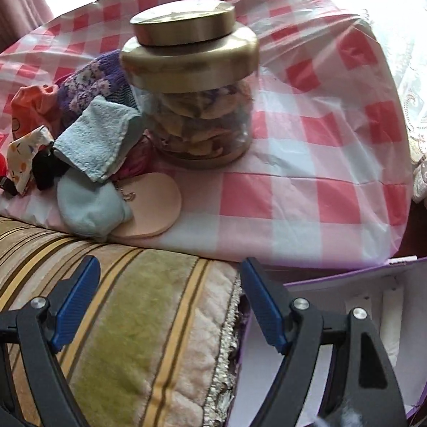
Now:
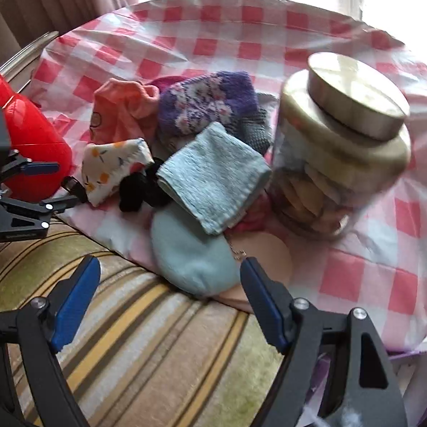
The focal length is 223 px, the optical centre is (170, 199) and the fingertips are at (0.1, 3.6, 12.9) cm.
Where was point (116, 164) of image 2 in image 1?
[28, 152]
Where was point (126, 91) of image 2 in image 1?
[32, 94]
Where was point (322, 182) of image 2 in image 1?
[176, 106]
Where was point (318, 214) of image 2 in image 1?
[183, 135]
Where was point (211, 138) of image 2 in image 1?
[93, 108]
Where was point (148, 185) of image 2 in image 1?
[49, 159]
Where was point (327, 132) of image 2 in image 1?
[157, 59]
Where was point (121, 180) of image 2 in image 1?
[32, 162]
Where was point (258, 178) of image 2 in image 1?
[127, 125]
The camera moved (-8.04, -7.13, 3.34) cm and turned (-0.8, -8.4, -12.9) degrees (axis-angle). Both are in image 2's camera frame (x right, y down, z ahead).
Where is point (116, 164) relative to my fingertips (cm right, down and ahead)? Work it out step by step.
Same point in image 1: (28, 152)
Lens distortion: too large to triangulate
Depth by eye ≈ 26.9 cm
Right of the camera ≈ -6.7 cm
Down from the camera ≈ -4.3 cm
Offset = (right, down, depth) - fingertips = (-6.7, -4.3, 26.9) - (0.1, 3.6, 12.9) = (-6.8, -7.9, 14.0) cm
Between the fingers? no
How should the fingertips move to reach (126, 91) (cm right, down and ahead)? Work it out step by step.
Same point in image 1: (32, 94)
Lens distortion: too large to triangulate
Depth by eye ≈ 28.0 cm
Right of the camera ≈ -6.0 cm
Down from the camera ≈ -15.0 cm
Offset = (right, down, depth) - fingertips = (-6.0, -15.0, 28.0) - (0.1, 3.6, 12.9) = (-6.1, -18.6, 15.1) cm
Between the fingers? no
